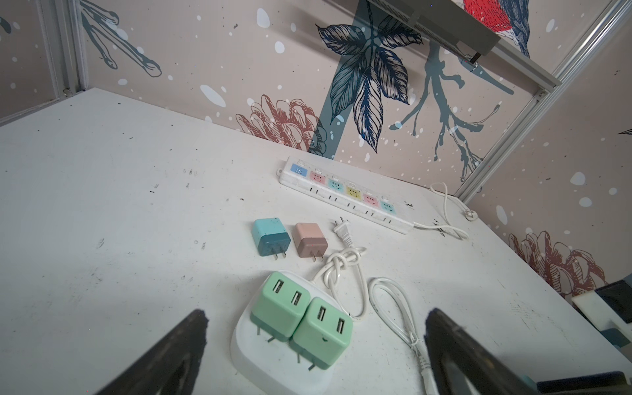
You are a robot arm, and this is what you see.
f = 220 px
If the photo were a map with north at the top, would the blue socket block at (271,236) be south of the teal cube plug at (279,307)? no
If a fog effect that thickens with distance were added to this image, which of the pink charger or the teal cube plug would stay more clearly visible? the teal cube plug
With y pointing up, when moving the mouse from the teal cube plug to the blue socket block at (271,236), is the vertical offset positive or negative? positive
